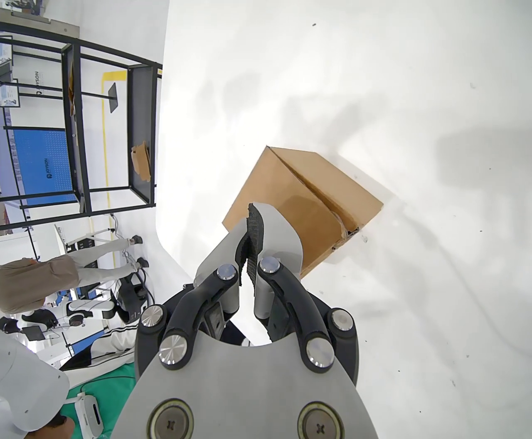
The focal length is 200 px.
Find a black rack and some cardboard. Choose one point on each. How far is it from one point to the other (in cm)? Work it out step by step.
Black rack: at (143, 75), depth ≈ 96.9 cm
Cardboard: at (139, 153), depth ≈ 107.2 cm
Gap across the image ≈ 37.6 cm
Depth gap = 107.2 - 96.9 = 10.3 cm
Total distance = √(gap across the image² + depth gap²) = √(37.6² + 10.3²) = 39.0 cm
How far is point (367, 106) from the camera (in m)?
0.157
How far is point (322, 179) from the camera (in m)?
0.136
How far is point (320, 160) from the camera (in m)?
0.176
